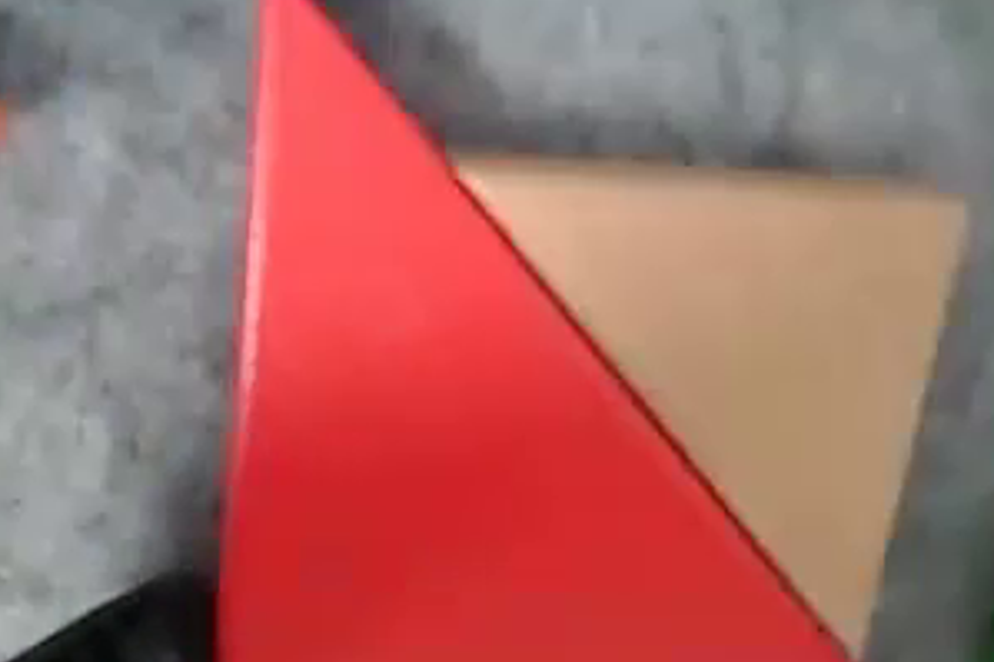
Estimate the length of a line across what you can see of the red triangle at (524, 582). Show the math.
Physical size ≈ 4.1 cm
Edges: (224, 559), (797, 603)
Size in pixels = √((797 - 224)² + (603 - 559)²) = 575 px
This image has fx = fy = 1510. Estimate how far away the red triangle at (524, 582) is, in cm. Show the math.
Distance = focal length × physical size / size in pixels = 1510 × 4.1 / 575 = 10.8 cm
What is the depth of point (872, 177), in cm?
10.6
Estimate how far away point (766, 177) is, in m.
0.101
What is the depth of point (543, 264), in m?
0.099
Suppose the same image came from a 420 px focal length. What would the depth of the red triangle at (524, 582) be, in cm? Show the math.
Distance = focal length × physical size / size in pixels = 420 × 4.1 / 575 = 3.0 cm
